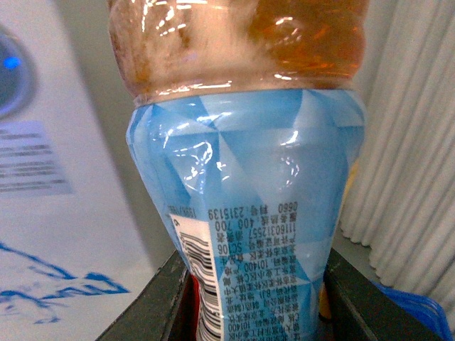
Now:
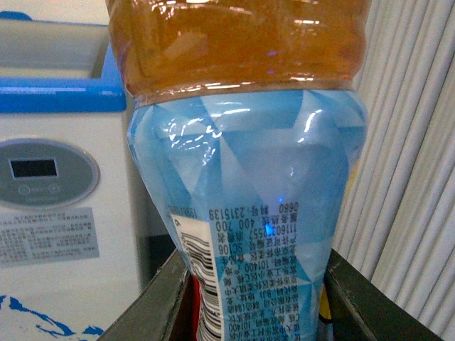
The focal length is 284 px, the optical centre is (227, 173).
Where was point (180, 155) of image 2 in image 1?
moved
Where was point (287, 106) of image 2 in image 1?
moved
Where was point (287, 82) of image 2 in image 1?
moved
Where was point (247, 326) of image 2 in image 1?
moved
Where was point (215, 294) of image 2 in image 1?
moved
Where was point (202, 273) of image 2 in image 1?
moved
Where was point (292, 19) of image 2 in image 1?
moved
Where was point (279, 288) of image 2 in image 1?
moved
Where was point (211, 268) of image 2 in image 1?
moved
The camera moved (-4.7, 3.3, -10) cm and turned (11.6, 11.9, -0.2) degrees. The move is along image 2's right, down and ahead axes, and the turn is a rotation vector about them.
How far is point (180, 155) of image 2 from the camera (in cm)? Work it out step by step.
Same point in image 1: it moved, so can't triangulate
Depth ≈ 6.1 cm
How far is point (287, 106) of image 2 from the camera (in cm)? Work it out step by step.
Same point in image 1: it moved, so can't triangulate
Depth ≈ 6.1 cm
